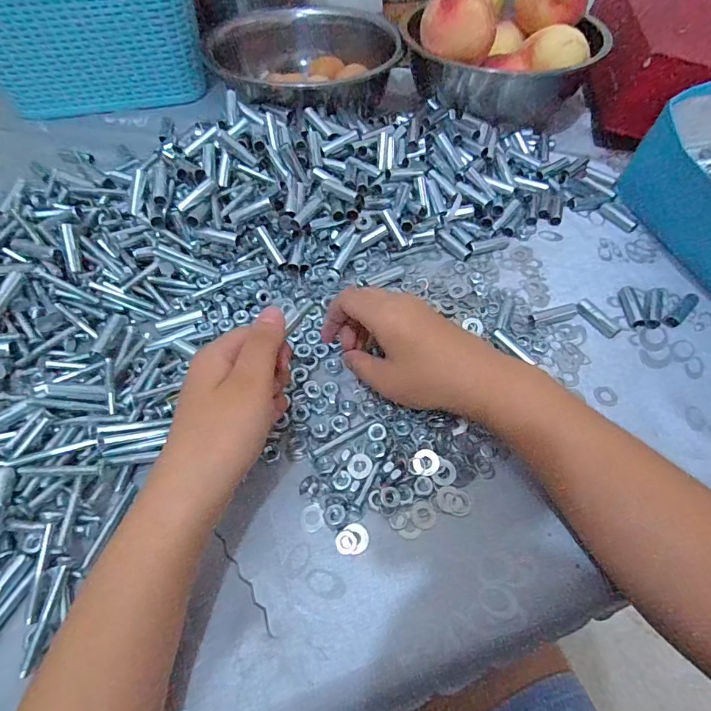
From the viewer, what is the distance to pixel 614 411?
32.5 centimetres

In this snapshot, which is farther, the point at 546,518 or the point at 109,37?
the point at 109,37

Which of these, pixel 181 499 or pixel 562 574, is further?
pixel 562 574

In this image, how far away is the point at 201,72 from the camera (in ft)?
1.88

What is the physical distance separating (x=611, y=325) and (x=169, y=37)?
1.895 ft

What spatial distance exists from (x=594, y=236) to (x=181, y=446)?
422 mm

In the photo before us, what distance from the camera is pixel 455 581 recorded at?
259mm

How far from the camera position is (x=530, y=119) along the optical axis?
1.678 ft

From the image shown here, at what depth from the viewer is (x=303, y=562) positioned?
0.27 metres

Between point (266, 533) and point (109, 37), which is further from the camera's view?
point (109, 37)

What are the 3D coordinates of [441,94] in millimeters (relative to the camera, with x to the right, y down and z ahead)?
(98, -297, 510)

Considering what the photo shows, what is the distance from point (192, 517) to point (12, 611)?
143 millimetres

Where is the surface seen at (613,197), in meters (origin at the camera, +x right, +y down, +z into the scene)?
(0.268, -0.164, 0.464)

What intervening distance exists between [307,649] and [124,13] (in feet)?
2.11

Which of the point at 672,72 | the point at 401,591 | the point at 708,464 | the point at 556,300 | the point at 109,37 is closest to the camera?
the point at 401,591

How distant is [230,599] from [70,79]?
616 millimetres

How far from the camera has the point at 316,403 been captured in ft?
1.06

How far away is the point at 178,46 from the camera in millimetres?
541

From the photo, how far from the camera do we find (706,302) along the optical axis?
0.39 metres

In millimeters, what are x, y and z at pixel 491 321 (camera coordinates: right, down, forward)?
(111, -28, 365)

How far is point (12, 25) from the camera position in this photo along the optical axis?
49.3 cm

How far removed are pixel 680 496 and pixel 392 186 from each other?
323 mm

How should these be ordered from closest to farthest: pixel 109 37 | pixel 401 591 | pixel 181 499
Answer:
pixel 181 499, pixel 401 591, pixel 109 37
